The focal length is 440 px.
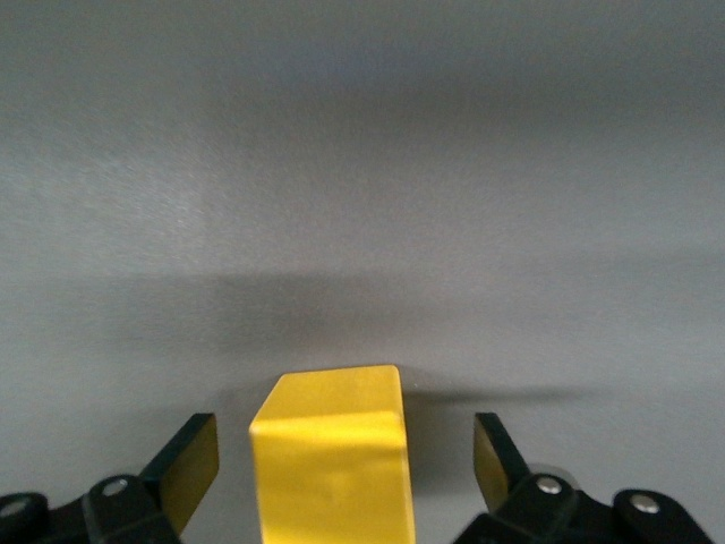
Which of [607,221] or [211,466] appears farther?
[607,221]

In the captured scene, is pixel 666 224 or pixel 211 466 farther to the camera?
pixel 666 224

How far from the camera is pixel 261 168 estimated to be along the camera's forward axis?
0.177 meters

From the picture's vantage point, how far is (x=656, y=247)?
0.580 feet

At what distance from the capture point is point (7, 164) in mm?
180

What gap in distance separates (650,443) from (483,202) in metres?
0.126

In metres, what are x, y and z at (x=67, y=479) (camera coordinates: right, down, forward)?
(-0.132, 0.092, 0.193)

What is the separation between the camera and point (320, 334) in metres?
0.183

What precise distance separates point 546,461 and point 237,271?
0.506ft

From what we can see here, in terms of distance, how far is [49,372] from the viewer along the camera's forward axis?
0.617 ft

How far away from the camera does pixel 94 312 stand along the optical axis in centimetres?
18.5

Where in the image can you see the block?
[331, 452]

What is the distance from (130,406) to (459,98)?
0.189 metres

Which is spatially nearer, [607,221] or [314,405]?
[314,405]

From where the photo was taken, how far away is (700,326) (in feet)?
0.589

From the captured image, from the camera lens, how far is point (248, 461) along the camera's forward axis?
0.621 feet

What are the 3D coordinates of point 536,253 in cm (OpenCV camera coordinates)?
(6.9, -0.8, 17.8)

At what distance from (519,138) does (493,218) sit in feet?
0.108
